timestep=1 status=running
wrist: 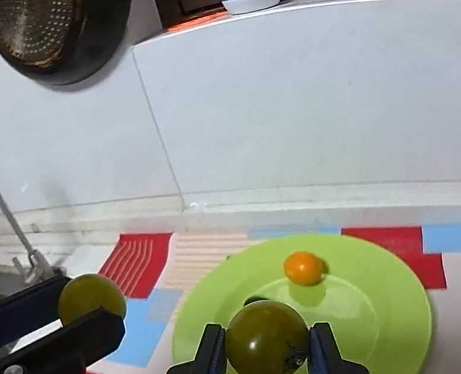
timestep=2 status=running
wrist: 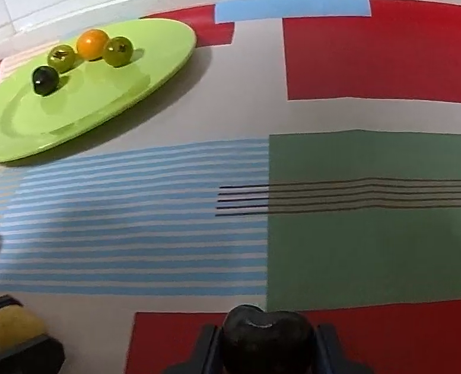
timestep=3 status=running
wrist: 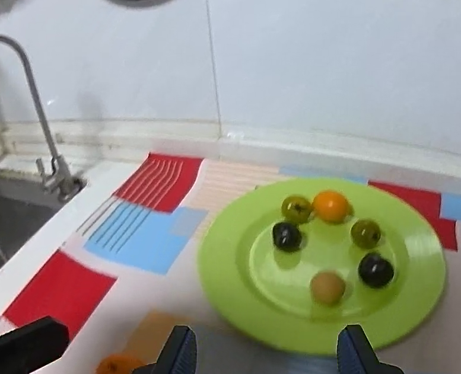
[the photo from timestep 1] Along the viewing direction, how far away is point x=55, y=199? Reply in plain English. The camera is 529mm from point x=55, y=199.
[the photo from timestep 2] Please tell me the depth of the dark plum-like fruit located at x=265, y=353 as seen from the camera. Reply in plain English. 99mm.
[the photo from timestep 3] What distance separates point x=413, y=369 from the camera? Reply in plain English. 215mm, roughly.
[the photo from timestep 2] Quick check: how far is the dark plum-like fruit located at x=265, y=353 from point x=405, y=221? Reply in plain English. The distance is about 96mm.
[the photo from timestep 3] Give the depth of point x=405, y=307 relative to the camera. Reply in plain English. Estimated at 245mm.
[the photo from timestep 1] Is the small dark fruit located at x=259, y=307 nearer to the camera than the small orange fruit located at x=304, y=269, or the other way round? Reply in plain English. The small dark fruit is closer to the camera.
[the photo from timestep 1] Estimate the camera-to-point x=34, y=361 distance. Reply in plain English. The camera is 93mm from point x=34, y=361.
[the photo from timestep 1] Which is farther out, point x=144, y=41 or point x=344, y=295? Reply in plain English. Point x=144, y=41.
